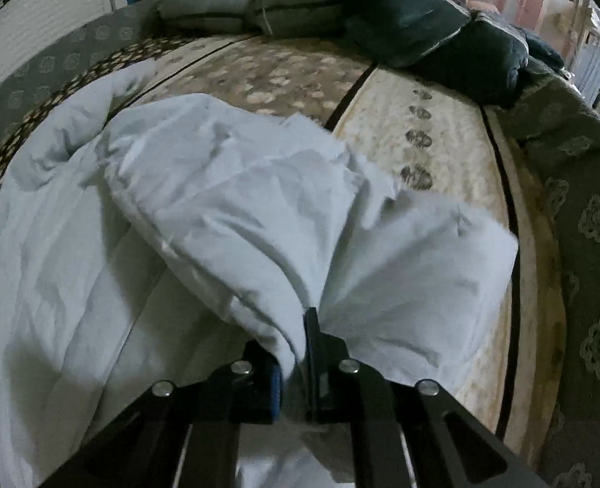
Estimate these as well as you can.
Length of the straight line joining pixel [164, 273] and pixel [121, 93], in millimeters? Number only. 360
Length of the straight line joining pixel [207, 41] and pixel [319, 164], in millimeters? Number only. 785
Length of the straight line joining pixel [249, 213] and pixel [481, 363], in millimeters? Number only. 250
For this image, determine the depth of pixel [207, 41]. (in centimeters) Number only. 60.7
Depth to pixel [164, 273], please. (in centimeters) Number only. 17.6
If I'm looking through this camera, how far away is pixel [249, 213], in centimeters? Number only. 13.8
